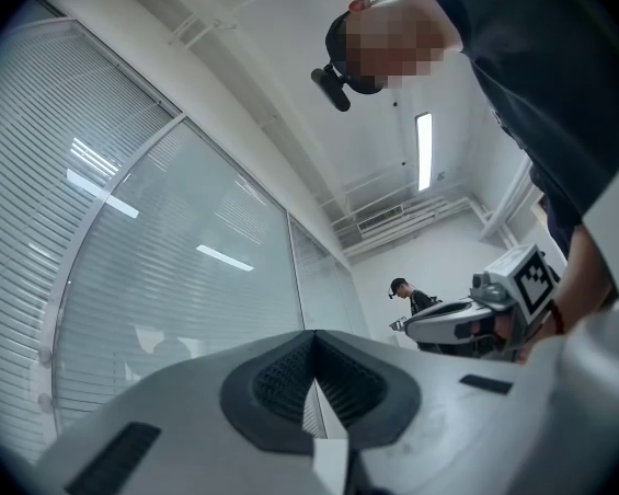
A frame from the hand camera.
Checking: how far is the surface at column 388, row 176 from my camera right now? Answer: Approximately 3.01 meters.
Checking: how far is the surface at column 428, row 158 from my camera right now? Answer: Approximately 1.91 meters.
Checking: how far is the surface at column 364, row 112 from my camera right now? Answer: Approximately 1.88 meters.
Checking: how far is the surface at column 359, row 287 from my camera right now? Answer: Approximately 3.24 meters.
